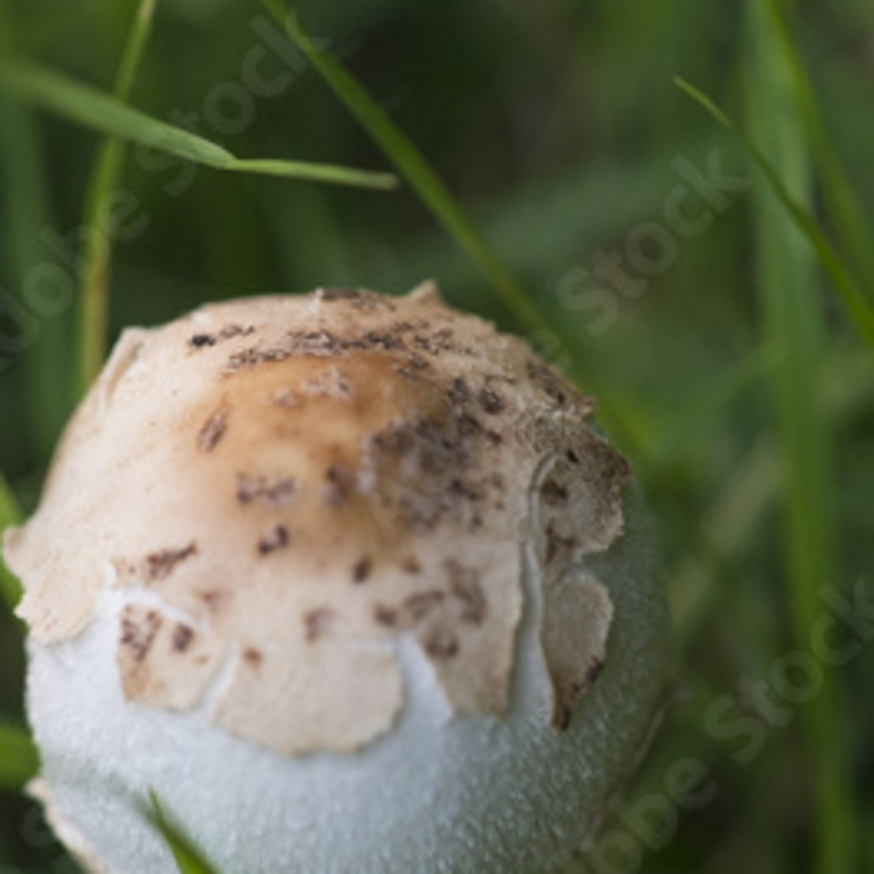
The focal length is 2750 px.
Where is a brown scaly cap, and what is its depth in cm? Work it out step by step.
Pixel: (327, 516)
Endpoints: (8, 536), (619, 503)
Apparent size = sqrt((619 - 8)^2 + (536 - 503)^2) = 612 px
Actual size ≈ 3.6 cm
Distance from the camera = focal length * actual size / apparent size = 2750 * 3.6 / 612 = 16.2 cm
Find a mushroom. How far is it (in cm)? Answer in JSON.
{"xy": [340, 623], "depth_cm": 15.7}
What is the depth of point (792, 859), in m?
0.236
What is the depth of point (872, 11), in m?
0.262
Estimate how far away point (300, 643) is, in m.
0.156
